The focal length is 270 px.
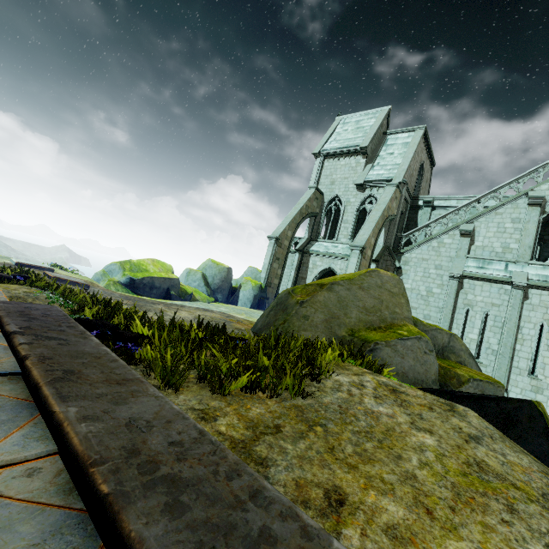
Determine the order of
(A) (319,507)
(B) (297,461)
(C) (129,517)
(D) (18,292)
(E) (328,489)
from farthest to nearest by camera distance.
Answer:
(D) (18,292) → (B) (297,461) → (E) (328,489) → (A) (319,507) → (C) (129,517)

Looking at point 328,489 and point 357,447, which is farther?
point 357,447

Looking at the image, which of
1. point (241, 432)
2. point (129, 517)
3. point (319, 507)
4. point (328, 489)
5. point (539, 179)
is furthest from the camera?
point (539, 179)

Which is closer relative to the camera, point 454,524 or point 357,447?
point 454,524

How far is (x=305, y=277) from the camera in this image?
953 inches

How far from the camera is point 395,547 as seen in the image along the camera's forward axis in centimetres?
155

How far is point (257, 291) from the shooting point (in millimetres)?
19391

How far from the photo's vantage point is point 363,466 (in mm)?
2172

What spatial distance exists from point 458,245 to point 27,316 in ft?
72.2

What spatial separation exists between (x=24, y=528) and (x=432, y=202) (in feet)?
88.0

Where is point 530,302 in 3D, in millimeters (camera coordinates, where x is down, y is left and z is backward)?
(1580, -14510, -15555)

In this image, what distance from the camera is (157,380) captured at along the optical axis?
9.79 ft

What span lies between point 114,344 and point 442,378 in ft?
28.8

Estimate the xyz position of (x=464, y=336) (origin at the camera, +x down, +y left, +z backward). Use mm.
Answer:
(3852, -11767, -17000)

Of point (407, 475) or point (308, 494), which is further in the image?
point (407, 475)

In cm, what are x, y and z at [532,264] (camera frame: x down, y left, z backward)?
(-59, -1532, -1631)

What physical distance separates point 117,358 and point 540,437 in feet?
20.4

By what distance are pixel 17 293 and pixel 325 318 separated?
6890 millimetres

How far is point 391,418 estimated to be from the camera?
9.52 ft

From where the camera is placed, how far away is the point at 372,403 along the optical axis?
10.3 ft

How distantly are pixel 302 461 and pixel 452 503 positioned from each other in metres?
1.07

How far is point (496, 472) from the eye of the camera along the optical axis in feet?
7.71

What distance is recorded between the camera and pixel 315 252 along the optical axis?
23.9 metres
